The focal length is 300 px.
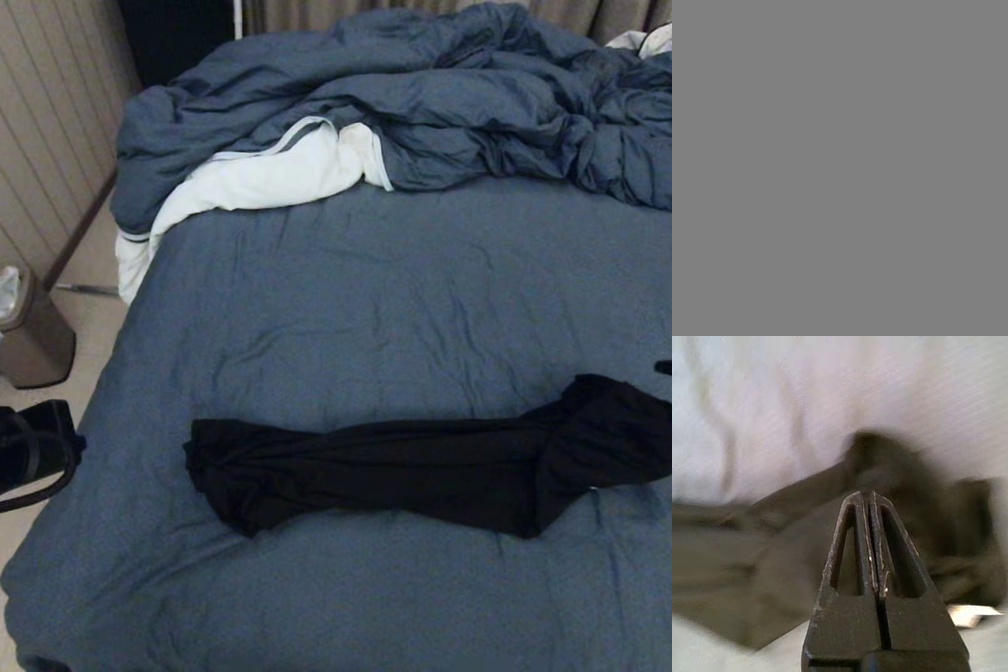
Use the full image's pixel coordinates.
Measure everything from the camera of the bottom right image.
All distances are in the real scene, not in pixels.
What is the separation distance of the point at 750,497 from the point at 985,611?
249 millimetres

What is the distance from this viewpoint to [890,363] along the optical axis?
28.7cm

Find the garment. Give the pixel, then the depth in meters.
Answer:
(680, 560), 0.290 meters

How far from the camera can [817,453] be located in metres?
0.305

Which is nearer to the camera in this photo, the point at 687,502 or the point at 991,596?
the point at 991,596

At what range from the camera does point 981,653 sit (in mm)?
258

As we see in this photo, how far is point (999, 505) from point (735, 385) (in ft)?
0.961

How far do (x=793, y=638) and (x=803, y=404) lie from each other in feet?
0.763

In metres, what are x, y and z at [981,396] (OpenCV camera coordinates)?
(0.125, -0.096, 0.266)

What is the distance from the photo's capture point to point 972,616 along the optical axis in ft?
0.832

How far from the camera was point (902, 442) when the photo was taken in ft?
0.928

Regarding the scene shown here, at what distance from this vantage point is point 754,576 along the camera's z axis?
0.921 feet

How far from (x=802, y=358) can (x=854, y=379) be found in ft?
0.200

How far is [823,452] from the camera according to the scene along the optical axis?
0.303 m

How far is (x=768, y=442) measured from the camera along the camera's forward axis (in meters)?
0.319

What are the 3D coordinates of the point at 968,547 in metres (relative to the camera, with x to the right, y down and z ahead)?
(0.101, 0.034, 0.236)
